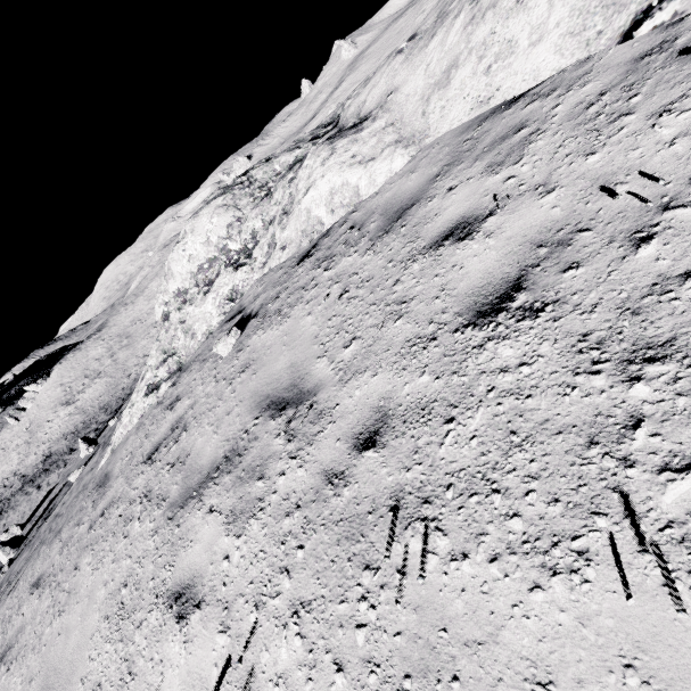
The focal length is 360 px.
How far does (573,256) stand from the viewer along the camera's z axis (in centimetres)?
236

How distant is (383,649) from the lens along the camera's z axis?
188 centimetres

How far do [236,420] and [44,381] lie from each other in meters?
85.5

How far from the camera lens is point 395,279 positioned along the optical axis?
3.65m

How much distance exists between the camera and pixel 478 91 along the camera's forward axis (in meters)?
4.47

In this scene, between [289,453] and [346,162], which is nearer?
[289,453]

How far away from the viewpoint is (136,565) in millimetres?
4208

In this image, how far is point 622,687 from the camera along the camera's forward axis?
126cm

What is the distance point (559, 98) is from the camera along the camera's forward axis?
11.1 feet

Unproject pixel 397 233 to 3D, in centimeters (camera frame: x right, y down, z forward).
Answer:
(59, -125, 411)

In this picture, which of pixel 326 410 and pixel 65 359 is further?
pixel 65 359

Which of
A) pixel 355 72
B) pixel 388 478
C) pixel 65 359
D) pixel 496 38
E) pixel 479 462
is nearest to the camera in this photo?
pixel 479 462

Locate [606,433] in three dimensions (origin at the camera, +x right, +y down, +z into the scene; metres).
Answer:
(1.25, 0.42, 1.71)

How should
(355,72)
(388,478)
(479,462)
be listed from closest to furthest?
(479,462) → (388,478) → (355,72)

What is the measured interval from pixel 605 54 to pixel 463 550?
14.2 ft

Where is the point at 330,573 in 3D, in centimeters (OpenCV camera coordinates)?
(-9, 148, 235)

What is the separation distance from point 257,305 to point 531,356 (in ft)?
16.8

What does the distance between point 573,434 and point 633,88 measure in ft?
9.20

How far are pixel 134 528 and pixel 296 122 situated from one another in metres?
84.1

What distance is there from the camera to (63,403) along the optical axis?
2376 inches

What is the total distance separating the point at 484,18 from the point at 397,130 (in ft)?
5.35

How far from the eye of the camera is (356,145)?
6226 millimetres

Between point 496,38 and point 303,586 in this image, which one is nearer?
point 303,586
